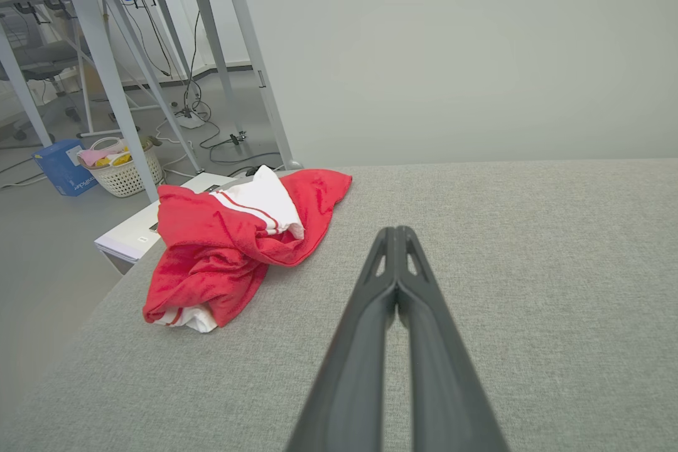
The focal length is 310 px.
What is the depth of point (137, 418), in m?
0.207
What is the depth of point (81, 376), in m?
0.238
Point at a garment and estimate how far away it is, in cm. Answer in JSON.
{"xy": [248, 226], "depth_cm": 25.3}
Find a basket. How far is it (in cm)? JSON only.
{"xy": [117, 177], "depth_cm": 109.6}
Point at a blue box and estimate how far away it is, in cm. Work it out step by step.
Position in the image: (70, 176)
Opposite edges: (54, 144), (77, 194)
Size in the image = sqrt((77 - 54)^2 + (194 - 144)^2) = 55 px
Physical size: about 20.7 cm
Distance from the camera = focal length * physical size / size in the image = 310 * 20.7 / 55 = 116.7 cm
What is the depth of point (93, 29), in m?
0.722
